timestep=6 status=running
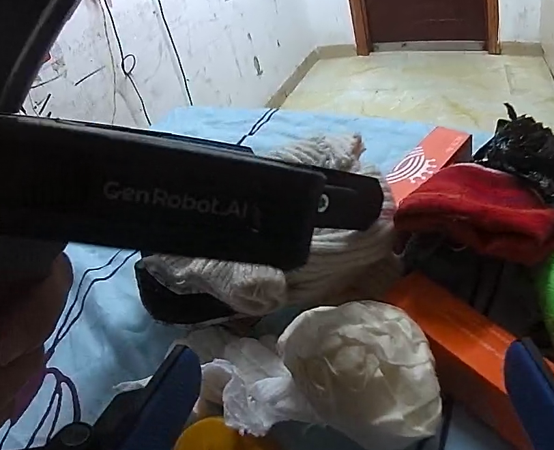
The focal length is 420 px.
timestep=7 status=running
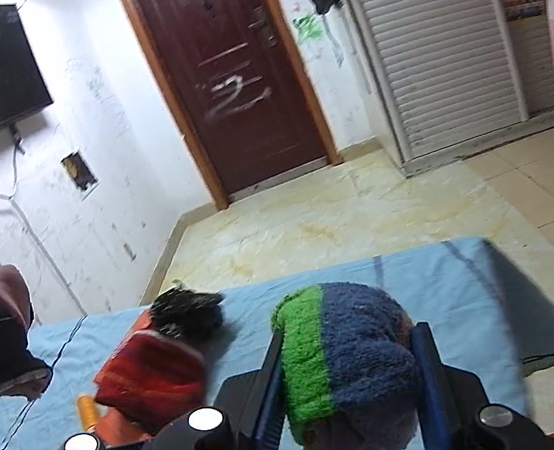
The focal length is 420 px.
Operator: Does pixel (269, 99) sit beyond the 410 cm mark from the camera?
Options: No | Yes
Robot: No
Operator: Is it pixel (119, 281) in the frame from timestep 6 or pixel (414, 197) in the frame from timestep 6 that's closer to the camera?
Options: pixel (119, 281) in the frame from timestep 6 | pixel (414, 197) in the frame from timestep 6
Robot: pixel (414, 197) in the frame from timestep 6
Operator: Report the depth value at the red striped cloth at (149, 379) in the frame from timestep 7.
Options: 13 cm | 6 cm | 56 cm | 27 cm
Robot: 27 cm
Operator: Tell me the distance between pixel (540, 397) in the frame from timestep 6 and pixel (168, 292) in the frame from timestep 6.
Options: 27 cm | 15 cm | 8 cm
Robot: 15 cm
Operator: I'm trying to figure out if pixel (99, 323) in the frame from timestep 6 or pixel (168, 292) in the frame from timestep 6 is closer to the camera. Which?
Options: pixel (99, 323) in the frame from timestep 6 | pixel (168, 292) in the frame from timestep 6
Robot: pixel (168, 292) in the frame from timestep 6
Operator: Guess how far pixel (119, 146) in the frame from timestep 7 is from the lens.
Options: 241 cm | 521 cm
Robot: 241 cm
